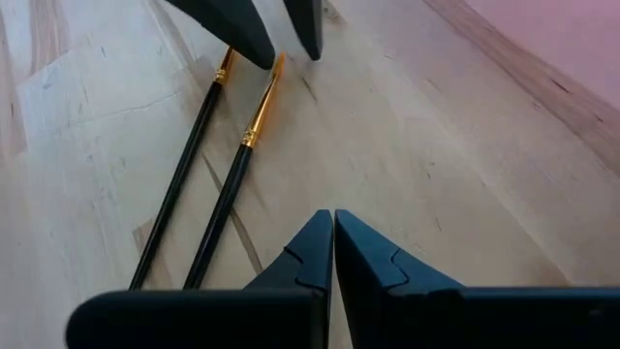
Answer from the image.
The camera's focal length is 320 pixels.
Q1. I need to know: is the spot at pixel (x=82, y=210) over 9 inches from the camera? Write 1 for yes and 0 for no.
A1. 0

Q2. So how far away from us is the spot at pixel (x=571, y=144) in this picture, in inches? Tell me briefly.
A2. That's 4.2 inches.

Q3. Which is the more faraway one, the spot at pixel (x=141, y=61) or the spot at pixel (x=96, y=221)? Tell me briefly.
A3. The farther one is the spot at pixel (x=141, y=61).

